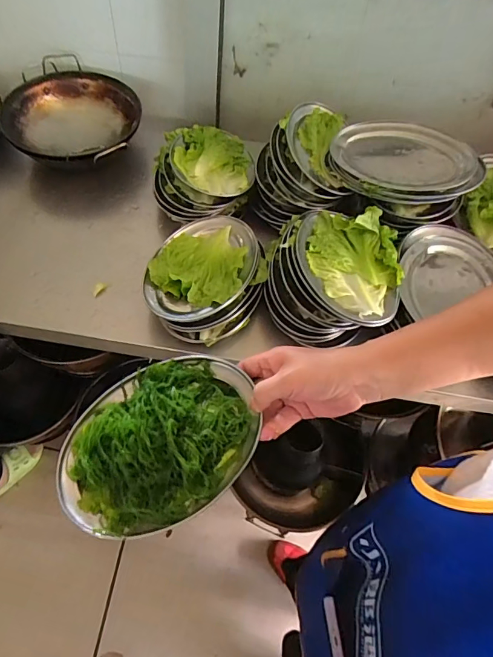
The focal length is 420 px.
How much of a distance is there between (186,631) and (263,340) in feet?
2.837

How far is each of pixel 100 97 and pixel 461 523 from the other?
892mm

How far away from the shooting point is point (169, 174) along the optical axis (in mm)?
687

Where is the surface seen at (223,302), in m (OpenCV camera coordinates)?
(-0.036, -0.038, 0.597)

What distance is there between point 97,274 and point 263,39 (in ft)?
1.693

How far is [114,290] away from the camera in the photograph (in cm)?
65.7

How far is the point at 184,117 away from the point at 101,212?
0.303 m

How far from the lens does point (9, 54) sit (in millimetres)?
778

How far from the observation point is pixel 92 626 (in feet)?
3.511

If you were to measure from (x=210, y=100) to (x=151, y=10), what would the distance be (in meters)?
0.188

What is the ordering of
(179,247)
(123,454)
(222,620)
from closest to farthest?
1. (123,454)
2. (179,247)
3. (222,620)

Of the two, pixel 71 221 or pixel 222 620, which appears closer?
pixel 71 221

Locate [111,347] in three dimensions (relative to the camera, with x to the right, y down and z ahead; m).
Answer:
(-0.209, 0.028, 0.628)

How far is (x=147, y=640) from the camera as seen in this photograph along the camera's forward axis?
3.432 feet

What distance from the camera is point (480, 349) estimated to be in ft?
1.302

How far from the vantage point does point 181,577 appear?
3.770 feet

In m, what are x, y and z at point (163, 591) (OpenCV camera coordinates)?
(-0.223, 0.674, 1.116)

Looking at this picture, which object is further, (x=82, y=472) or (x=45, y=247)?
(x=45, y=247)

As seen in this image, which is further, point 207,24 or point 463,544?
point 207,24

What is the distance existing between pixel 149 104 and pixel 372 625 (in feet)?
3.053

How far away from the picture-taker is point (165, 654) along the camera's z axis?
104.0 centimetres

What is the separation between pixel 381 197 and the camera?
67.1cm

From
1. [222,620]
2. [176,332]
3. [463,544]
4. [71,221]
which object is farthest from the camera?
[222,620]
